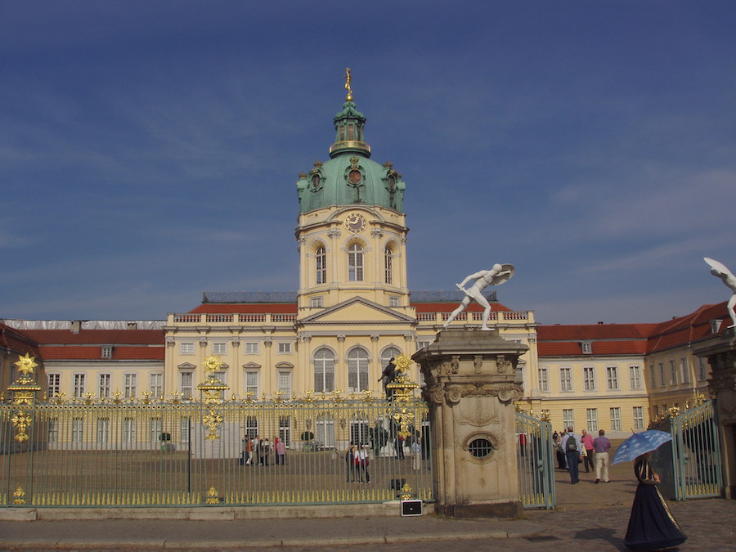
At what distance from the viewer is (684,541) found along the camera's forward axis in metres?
12.9

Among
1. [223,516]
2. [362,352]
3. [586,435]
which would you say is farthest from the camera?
[362,352]

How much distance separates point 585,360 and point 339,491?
1948 inches

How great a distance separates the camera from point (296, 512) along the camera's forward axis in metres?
16.9

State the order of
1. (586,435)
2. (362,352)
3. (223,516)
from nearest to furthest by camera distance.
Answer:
1. (223,516)
2. (586,435)
3. (362,352)

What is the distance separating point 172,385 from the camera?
5775cm

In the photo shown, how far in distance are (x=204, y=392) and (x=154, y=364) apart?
46.0 metres

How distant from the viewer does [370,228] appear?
5928cm

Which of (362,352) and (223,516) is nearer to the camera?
(223,516)

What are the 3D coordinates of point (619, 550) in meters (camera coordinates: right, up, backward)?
(4.35, -4.75, -13.23)

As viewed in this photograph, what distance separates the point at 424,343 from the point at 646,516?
45734mm

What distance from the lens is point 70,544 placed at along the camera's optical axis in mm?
14328

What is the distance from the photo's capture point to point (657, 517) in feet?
41.7

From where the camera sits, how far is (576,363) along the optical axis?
209ft

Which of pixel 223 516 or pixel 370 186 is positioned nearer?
pixel 223 516

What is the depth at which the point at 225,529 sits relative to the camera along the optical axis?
15672 mm

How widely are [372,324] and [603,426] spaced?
21.9 metres

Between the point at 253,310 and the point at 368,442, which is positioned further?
the point at 253,310

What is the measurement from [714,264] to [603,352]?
48.0m

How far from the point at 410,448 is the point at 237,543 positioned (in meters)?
5.05

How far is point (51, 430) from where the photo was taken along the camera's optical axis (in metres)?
19.9

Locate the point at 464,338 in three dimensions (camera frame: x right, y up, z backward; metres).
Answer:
(2.16, -1.39, -17.17)

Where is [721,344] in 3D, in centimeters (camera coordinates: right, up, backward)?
(838, -163, -1812)
